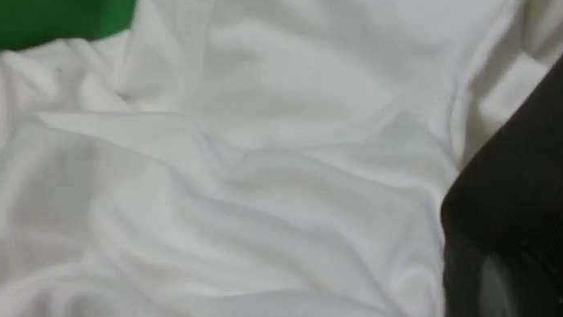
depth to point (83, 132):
213mm
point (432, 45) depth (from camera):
192mm
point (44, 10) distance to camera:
235mm
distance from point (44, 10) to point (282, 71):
84mm
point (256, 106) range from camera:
210mm
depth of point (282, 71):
209mm
